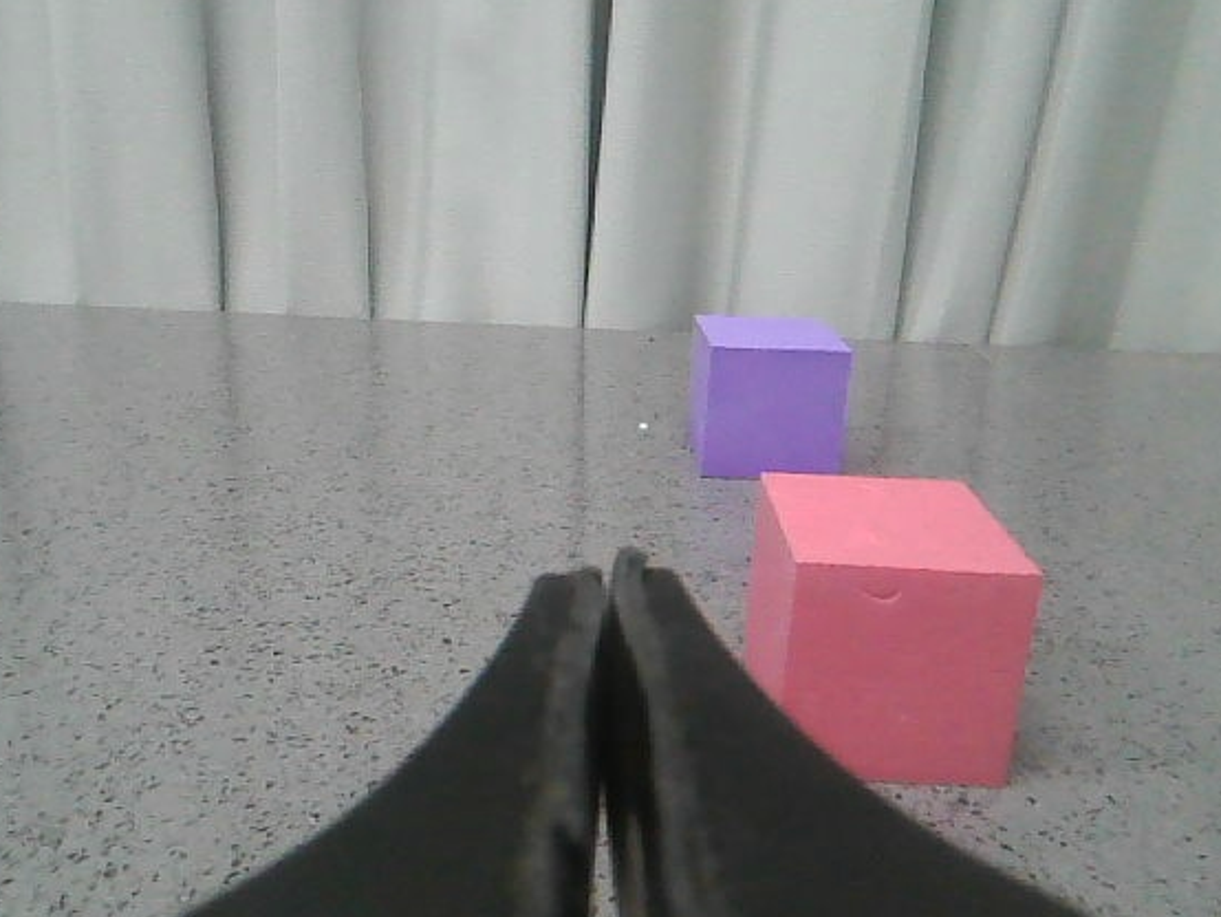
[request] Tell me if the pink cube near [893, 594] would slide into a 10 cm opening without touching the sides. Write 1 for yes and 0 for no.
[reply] 1
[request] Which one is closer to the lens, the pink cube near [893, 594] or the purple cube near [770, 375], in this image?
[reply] The pink cube
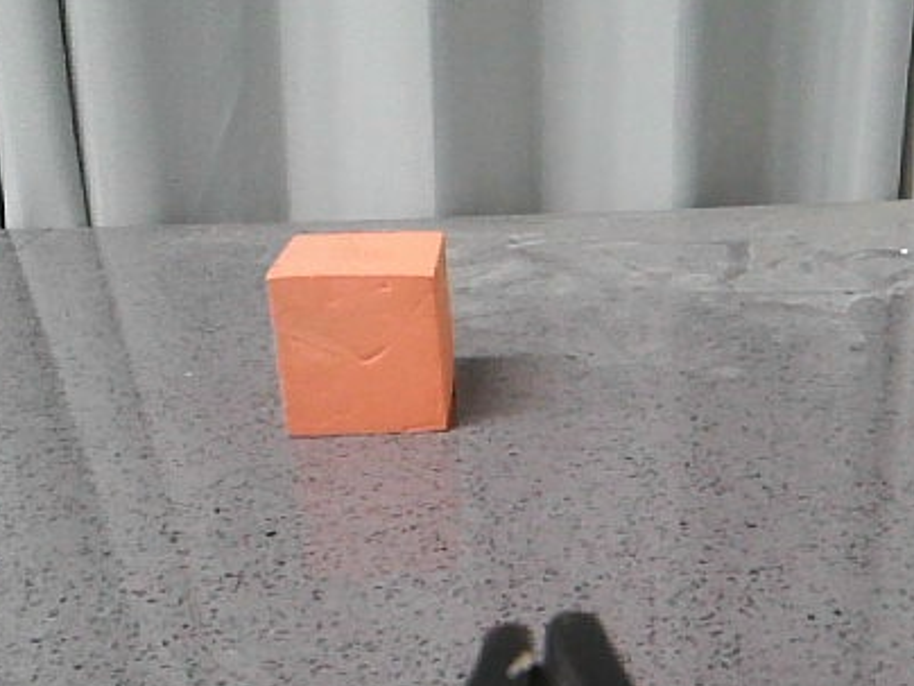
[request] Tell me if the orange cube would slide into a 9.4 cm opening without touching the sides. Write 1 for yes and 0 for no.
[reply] 1
